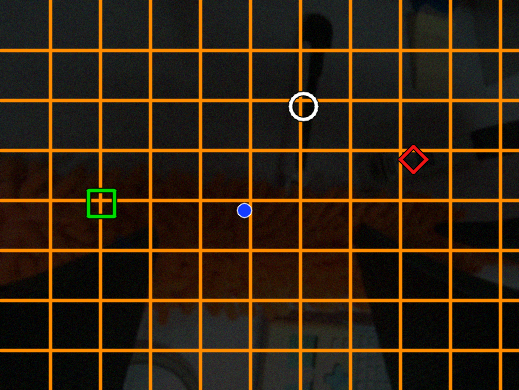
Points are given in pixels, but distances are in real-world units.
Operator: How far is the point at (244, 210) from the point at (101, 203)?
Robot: Roughly 8 cm
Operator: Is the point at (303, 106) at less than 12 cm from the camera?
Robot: No
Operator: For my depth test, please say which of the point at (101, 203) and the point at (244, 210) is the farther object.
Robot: The point at (244, 210)
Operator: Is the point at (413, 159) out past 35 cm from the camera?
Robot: No
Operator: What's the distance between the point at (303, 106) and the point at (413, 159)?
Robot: Roughly 10 cm
